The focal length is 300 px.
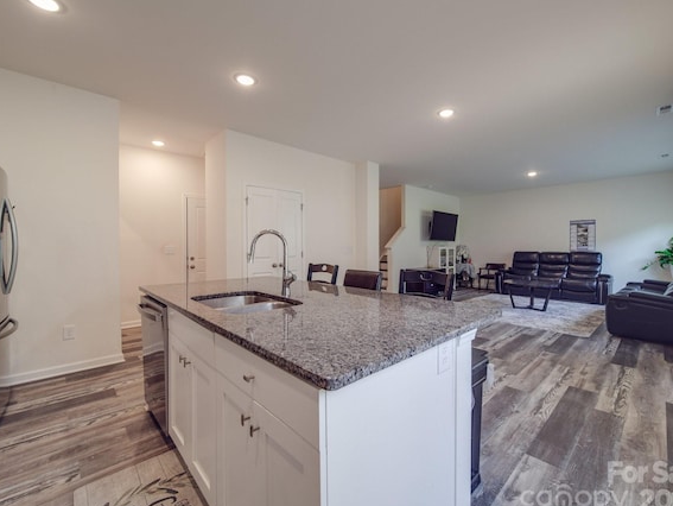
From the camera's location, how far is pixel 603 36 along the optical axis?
1.98 meters

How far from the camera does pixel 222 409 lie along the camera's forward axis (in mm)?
1242

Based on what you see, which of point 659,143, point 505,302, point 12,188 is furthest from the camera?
point 505,302

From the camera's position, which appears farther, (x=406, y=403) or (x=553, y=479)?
(x=553, y=479)

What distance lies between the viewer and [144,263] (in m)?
4.54

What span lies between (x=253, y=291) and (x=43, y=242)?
2.12 m

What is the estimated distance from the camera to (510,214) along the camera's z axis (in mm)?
7852

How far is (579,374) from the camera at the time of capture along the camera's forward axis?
2735 mm

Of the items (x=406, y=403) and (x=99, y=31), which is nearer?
(x=406, y=403)

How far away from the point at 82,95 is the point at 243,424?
3449mm

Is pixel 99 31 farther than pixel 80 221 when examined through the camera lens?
No

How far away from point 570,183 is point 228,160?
7459mm

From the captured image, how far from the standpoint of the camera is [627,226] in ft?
20.2

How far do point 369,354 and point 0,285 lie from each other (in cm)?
271

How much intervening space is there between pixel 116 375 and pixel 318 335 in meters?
2.72

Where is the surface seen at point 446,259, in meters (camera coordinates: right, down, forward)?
(2.90, 0.16, 7.77)

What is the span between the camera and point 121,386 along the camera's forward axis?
2645 mm

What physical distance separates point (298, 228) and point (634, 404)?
13.0 feet

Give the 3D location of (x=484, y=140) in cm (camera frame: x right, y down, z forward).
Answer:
(207, -156, 406)

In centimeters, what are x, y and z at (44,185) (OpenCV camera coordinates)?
(-255, -59, 277)

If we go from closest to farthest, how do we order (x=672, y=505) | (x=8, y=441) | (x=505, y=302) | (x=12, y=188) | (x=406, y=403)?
1. (x=406, y=403)
2. (x=672, y=505)
3. (x=8, y=441)
4. (x=12, y=188)
5. (x=505, y=302)

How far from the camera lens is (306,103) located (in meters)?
3.09

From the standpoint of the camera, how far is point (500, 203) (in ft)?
26.4
